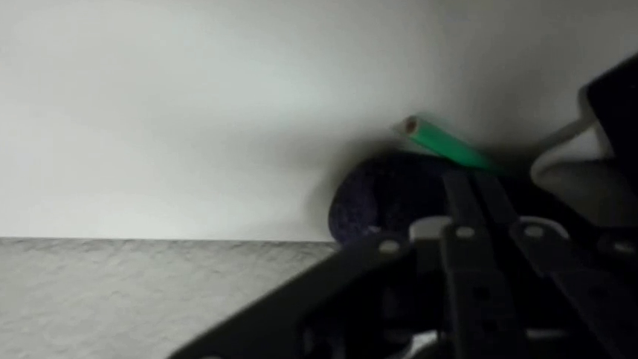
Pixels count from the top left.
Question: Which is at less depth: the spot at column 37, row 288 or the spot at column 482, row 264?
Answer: spot at column 482, row 264

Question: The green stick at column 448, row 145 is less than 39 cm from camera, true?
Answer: Yes.

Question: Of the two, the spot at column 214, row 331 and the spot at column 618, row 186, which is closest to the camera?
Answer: spot at column 214, row 331

